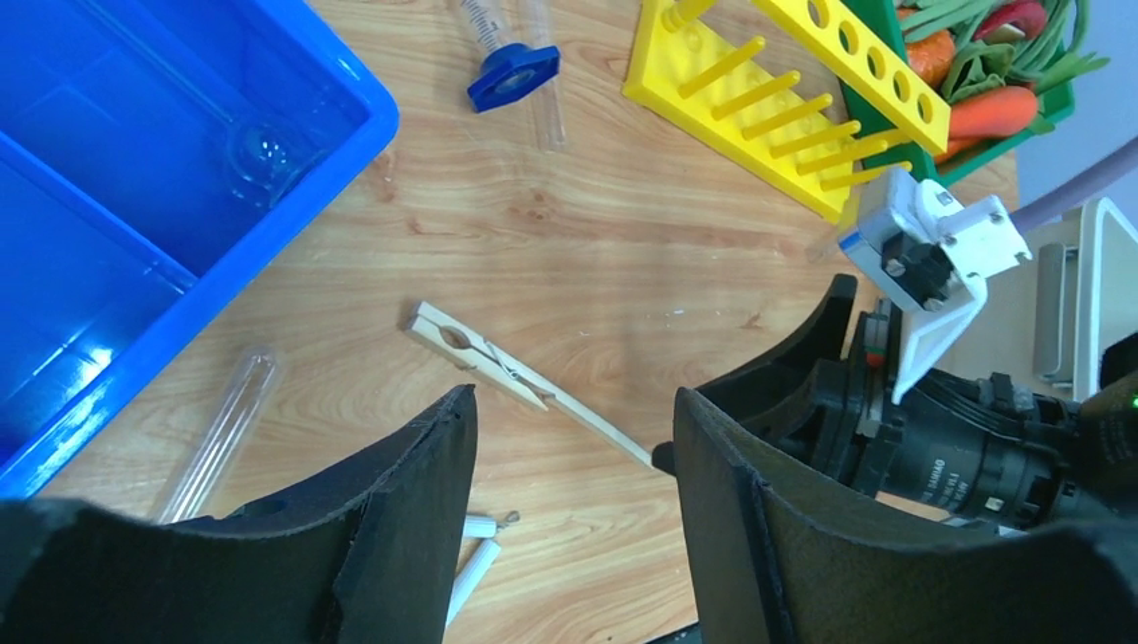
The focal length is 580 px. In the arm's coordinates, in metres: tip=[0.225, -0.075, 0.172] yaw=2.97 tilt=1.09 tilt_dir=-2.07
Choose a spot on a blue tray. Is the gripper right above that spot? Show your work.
Blue tray: pixel (199, 114)
Spot straight below the gripper: (400, 390)
Gap right in the image ≈ -0.095 m
Gap up in the image ≈ 0.119 m
Image right, in the arm's axes = (cos(yaw), sin(yaw)) = (cos(2.97), sin(2.97)) = (-0.985, 0.171)
Image up, in the arm's axes = (-sin(yaw), cos(yaw)) = (-0.171, -0.985)
Move = gap right × image right + gap up × image up = -0.095 × (-0.985, 0.171) + 0.119 × (-0.171, -0.985) = (0.073, -0.133) m
Target = tip + move = (0.225, -0.075) + (0.073, -0.133) = (0.298, -0.208) m
Distance to move = √(0.073² + (-0.133)²) = 0.152 m
Lined up (within 0.02 m)? 0.152 ≥ 0.02, so no
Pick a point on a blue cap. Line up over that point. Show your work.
Blue cap: pixel (520, 67)
Spot straight below the gripper: (400, 390)
Gap right in the image ≈ 0.039 m
Gap up in the image ≈ 0.161 m
Image right, in the arm's axes = (cos(yaw), sin(yaw)) = (cos(2.97), sin(2.97)) = (-0.985, 0.171)
Image up, in the arm's axes = (-sin(yaw), cos(yaw)) = (-0.171, -0.985)
Move = gap right × image right + gap up × image up = 0.039 × (-0.985, 0.171) + 0.161 × (-0.171, -0.985) = (-0.066, -0.152) m
Target = tip + move = (0.225, -0.075) + (-0.066, -0.152) = (0.159, -0.227) m
Distance to move = √((-0.066)² + (-0.152)²) = 0.166 m
Lined up to begin with (within 0.02 m)? 0.166 ≥ 0.02, so no
